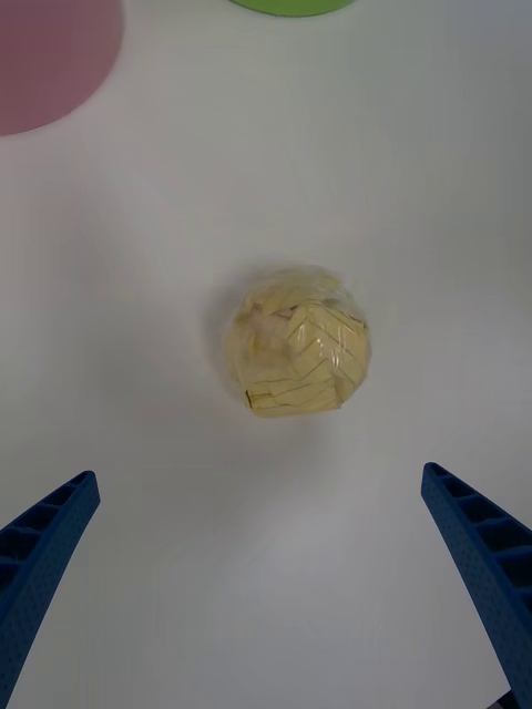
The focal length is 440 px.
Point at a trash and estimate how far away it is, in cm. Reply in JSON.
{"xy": [296, 355], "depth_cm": 16.6}
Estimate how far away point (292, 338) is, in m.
0.166
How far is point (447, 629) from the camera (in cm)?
21.9
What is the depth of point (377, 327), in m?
0.233
